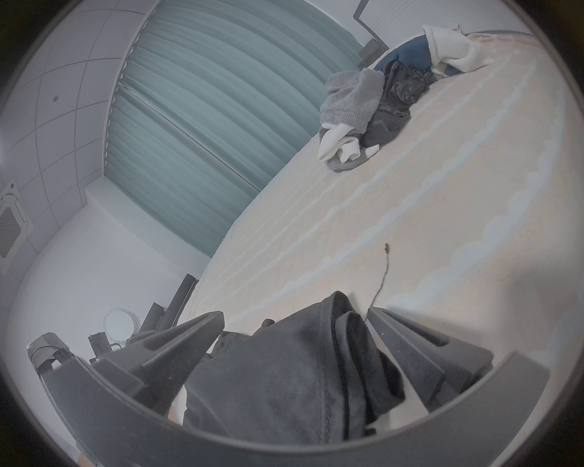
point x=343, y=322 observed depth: 0.09 m.
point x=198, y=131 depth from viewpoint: 1.29 m.
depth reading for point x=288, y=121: 1.22 m.
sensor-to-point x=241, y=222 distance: 1.03 m.
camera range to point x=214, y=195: 1.77 m.
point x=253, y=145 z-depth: 1.38 m.
